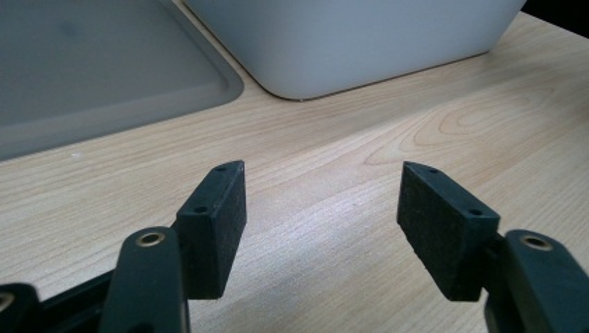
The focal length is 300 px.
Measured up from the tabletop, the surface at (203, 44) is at 0.0 cm.
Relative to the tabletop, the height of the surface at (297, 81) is 1.7 cm.
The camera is 12.3 cm above the tabletop.
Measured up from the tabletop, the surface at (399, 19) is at 5.4 cm.
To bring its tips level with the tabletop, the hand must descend 3.9 cm.
